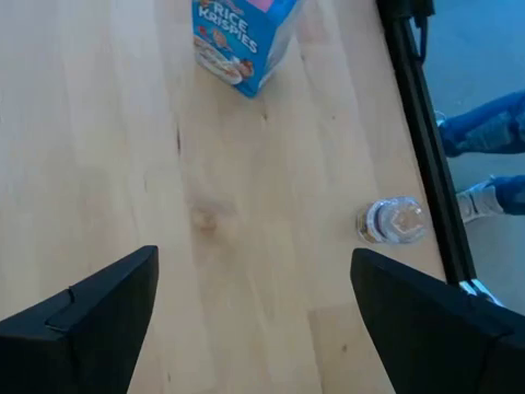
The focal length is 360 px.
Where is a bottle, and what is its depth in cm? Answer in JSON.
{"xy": [391, 220], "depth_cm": 28.7}
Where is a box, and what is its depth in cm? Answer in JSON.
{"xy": [243, 27], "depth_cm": 25.8}
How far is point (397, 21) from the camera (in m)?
0.367
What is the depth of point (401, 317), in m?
0.081
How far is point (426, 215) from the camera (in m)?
0.349
